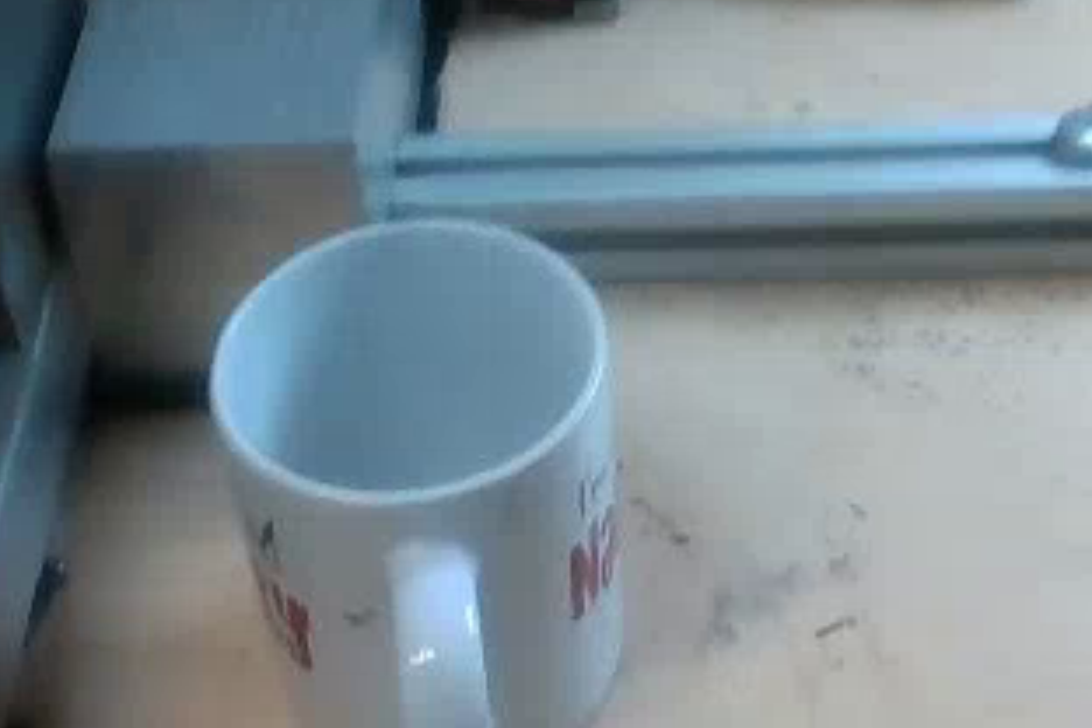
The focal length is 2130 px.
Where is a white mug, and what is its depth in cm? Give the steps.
Pixel: (418, 498)
Endpoints: (253, 562), (613, 537)
Span in the image = √((613 − 253)² + (562 − 537)²) = 361 px
Real span ≈ 7.5 cm
Depth = focal length × real span / span in the image = 2130 × 7.5 / 361 = 44.3 cm
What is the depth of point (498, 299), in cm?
46.0
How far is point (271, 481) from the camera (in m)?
0.411
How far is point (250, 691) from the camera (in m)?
0.493
